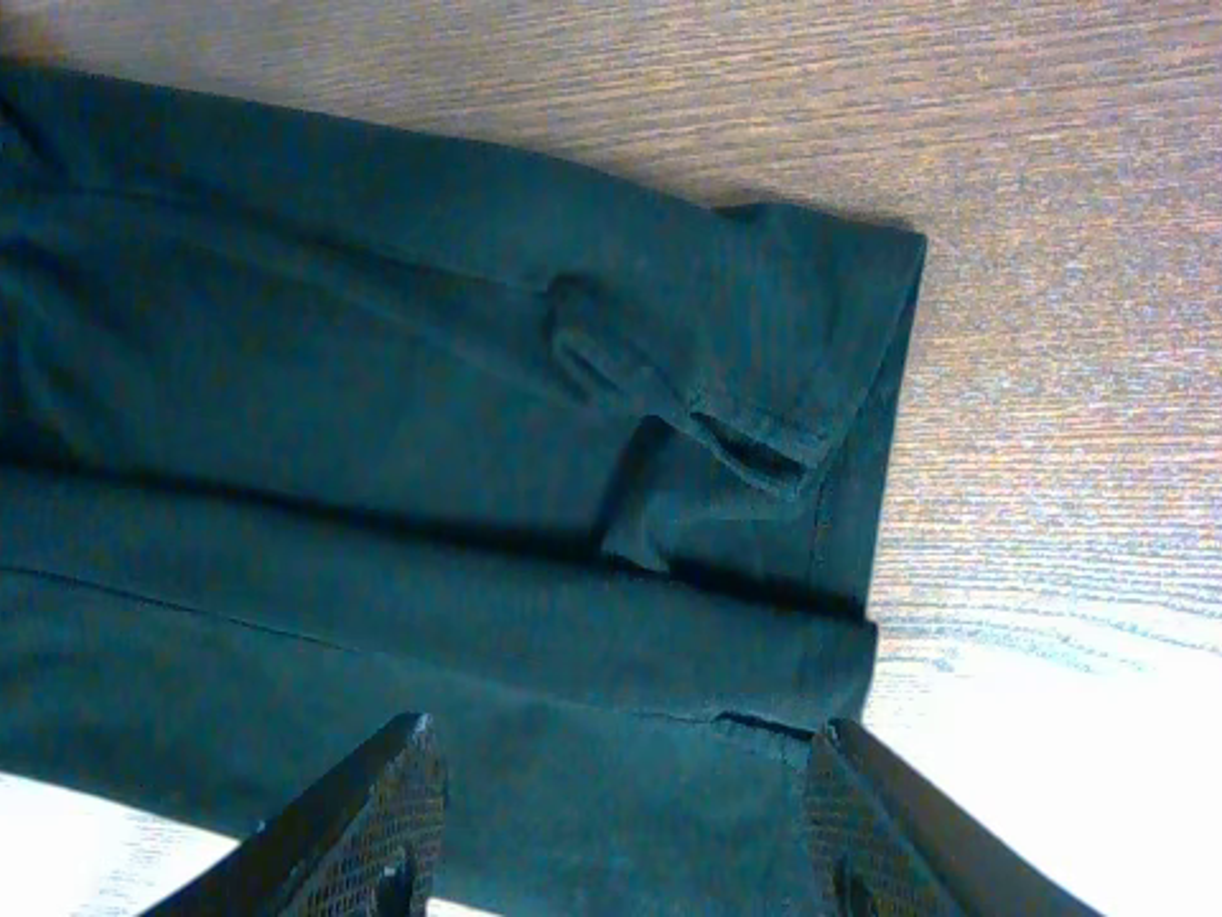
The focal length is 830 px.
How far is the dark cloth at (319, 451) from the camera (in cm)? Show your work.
True span ≈ 28.0 cm
Opposite edges: (225, 832), (398, 132)
Span in pixels = √((398 − 225)² + (832 − 132)²) = 721 px
Distance = focal length × true span / span in pixels = 830 × 28.0 / 721 = 32.2 cm
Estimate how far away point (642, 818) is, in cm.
28.7
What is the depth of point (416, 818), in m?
0.087
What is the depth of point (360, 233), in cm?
31.2
